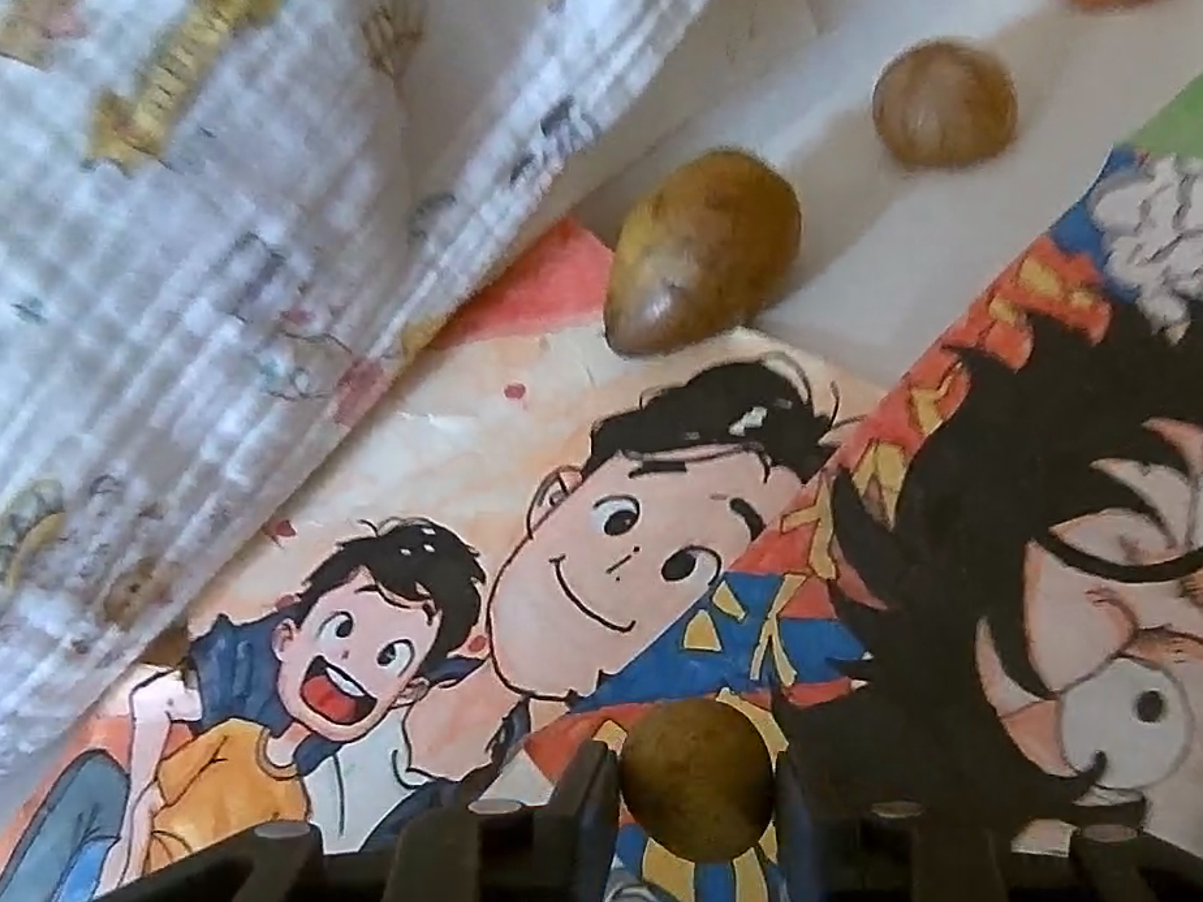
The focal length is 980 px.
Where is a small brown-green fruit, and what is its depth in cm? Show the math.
Location: (695, 776)
Edge pixels: (689, 698), (705, 865)
Apparent size = √((705 − 689)² + (865 − 698)²) = 168 px
Physical size ≈ 2.5 cm
Distance from the camera = focal length × physical size / apparent size = 980 × 2.5 / 168 = 14.6 cm
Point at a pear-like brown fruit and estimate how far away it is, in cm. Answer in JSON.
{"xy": [706, 253], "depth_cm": 27.3}
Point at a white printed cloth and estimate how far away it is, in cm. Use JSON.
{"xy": [100, 96], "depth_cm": 19.7}
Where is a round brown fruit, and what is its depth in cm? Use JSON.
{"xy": [943, 106], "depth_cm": 29.2}
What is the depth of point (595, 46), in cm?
28.0
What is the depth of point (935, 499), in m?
0.235
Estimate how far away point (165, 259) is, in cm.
23.1
